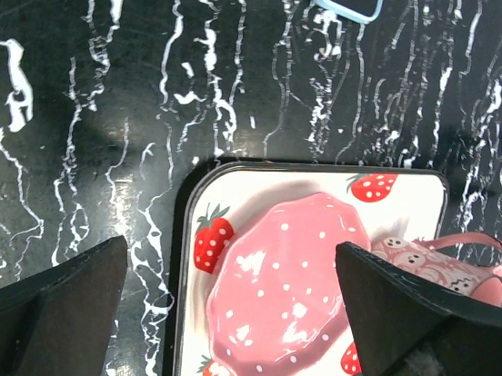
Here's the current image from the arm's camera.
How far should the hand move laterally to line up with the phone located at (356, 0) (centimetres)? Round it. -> 10 cm right
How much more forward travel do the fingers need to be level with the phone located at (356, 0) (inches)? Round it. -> 10 in
